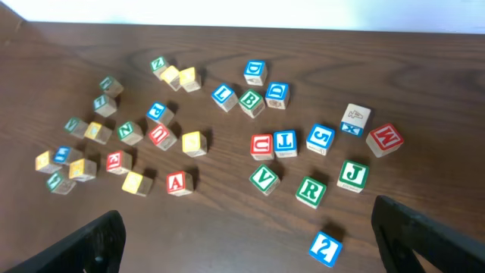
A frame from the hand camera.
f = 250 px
Toward which side edge of the image should the green cube @ (x=352, y=178) be moved to line up with the gripper?
Left

Does the gripper lie to the right of the yellow block @ (x=133, y=179) in the frame?
Yep

